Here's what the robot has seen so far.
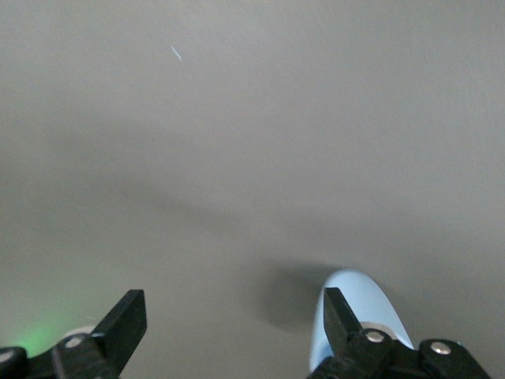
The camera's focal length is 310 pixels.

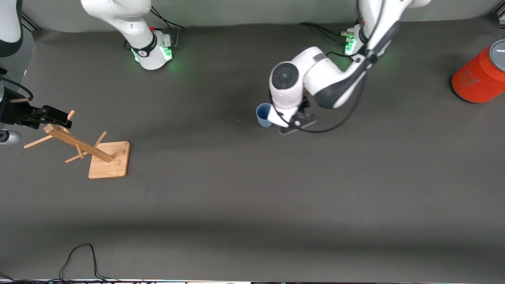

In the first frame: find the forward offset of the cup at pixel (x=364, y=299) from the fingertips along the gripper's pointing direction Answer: Approx. 10.2 cm.
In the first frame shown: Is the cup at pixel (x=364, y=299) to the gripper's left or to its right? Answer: Right, judging by the image.
